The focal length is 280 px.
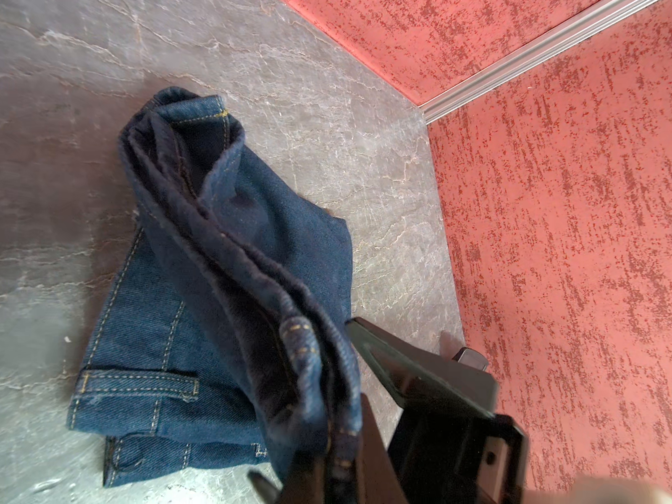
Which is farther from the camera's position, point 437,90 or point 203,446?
point 437,90

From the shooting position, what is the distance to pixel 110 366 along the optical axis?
0.165m

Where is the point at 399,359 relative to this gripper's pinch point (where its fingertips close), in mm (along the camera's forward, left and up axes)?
(49, -32, 0)

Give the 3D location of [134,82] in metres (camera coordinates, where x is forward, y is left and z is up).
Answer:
(0.218, 0.155, 0.122)

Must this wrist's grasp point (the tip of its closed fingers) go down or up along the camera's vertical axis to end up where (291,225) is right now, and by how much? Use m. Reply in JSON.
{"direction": "up", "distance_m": 0.073}

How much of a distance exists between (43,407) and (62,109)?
0.554ft

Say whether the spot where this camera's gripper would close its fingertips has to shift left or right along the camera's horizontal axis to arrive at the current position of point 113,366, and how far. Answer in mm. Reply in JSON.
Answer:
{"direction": "left", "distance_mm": 129}

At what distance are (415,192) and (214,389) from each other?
46.6 centimetres

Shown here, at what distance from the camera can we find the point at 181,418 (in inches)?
7.06

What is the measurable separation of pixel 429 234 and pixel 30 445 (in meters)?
0.553

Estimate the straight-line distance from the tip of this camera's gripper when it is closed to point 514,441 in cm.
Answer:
10.8

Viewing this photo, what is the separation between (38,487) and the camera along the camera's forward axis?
0.151 m

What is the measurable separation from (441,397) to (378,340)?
44 mm

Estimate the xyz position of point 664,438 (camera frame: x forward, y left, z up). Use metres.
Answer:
(0.455, -0.529, -0.280)

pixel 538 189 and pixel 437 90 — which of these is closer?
pixel 538 189

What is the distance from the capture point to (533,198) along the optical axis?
1.861ft

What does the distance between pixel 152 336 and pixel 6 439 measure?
0.074 meters

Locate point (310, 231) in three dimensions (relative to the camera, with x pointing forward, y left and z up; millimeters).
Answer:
(287, 26, 19)

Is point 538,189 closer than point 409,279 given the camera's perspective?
No

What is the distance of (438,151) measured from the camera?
69.8 centimetres

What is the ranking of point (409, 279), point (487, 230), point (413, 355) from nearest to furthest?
point (413, 355)
point (409, 279)
point (487, 230)

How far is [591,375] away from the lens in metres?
0.512

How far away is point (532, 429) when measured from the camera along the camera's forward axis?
1.882 ft

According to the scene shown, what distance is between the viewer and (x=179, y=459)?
180mm

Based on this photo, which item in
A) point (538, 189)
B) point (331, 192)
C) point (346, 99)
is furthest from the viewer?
point (538, 189)

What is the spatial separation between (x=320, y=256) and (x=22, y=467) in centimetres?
22.7

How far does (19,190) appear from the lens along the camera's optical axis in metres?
0.164
